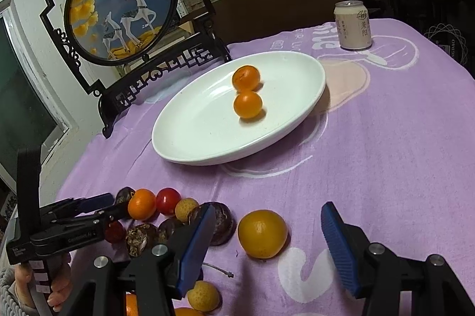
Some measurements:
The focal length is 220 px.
[INFO] object width the yellow-orange citrus: 0.04 meters.
[INFO] the yellow-orange citrus @ [262, 234] to the white oval plate @ [187, 136] dist: 0.21 meters.
[INFO] which nearer the yellow-orange citrus vs the pale drink can: The yellow-orange citrus.
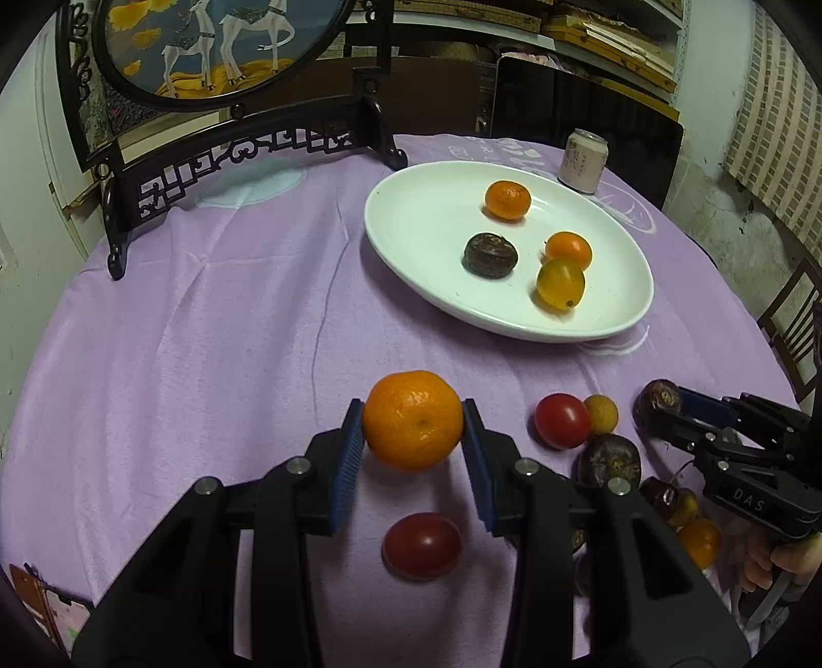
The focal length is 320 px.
[INFO] object width the dark chestnut: 0.04 meters.
[INFO] the white oval plate @ [411, 220] to the orange tangerine @ [412, 421] dist: 0.21 meters.
[INFO] which nearer the dark chestnut vs the orange tangerine: The orange tangerine.
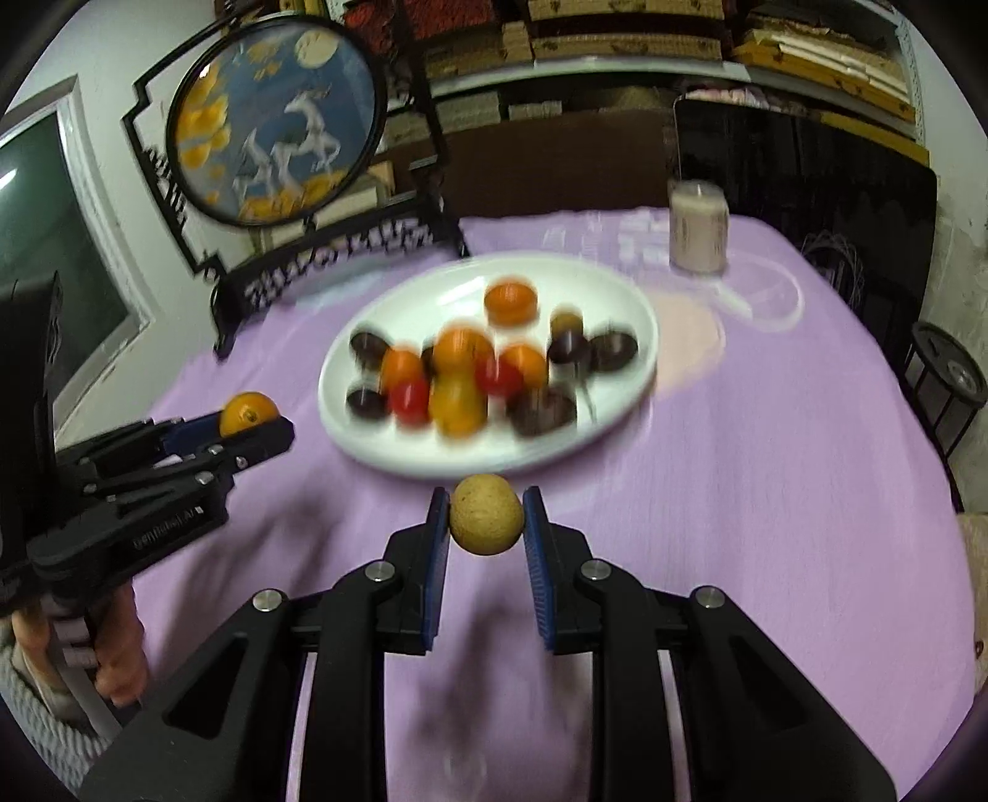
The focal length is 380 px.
[INFO] object width the small tan round fruit: 0.02 meters.
